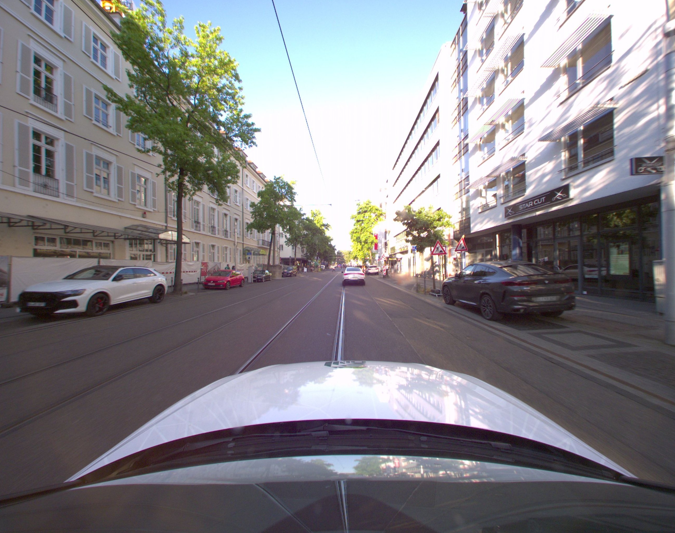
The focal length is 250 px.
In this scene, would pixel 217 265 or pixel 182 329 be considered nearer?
pixel 182 329

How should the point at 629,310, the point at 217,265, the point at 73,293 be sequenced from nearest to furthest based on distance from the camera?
the point at 629,310, the point at 73,293, the point at 217,265

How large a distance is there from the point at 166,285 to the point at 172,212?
447 inches

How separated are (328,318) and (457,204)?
18.9 m

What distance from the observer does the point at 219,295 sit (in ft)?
46.7

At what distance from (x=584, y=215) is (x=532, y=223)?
9.86 feet

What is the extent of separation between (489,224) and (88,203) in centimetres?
2312

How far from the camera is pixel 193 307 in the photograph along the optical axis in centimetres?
1021

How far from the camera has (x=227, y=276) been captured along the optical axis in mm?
19181

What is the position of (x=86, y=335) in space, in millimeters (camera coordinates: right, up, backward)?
(-5847, -1595, -6024)

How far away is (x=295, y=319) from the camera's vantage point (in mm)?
7424

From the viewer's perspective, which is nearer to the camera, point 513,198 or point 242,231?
point 513,198

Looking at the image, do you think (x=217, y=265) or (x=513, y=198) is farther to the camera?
(x=217, y=265)

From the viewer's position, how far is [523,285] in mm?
6457

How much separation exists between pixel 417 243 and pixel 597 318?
8.63 metres

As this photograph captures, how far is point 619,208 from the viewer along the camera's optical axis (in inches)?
364

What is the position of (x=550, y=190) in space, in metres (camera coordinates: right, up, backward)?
(8.99, 3.17, -10.52)

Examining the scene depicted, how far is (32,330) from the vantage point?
7001 mm

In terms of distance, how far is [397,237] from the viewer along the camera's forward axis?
4373 centimetres

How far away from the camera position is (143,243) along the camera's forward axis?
59.8 ft

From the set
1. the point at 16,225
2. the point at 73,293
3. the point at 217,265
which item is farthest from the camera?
the point at 217,265

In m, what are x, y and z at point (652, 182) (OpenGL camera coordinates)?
(9.00, 2.37, -7.08)

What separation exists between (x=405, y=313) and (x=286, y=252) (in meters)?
60.4
